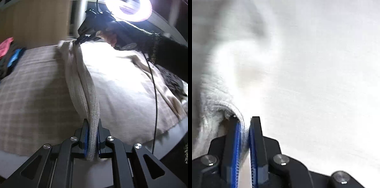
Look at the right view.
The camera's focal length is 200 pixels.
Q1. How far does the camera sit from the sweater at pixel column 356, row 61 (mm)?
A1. 175 mm

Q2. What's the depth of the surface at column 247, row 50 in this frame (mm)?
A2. 161 mm

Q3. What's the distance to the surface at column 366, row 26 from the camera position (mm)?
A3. 180 mm

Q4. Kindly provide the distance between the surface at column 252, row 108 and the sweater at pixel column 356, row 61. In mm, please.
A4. 103 mm

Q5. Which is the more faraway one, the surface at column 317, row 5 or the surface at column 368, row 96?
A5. the surface at column 317, row 5

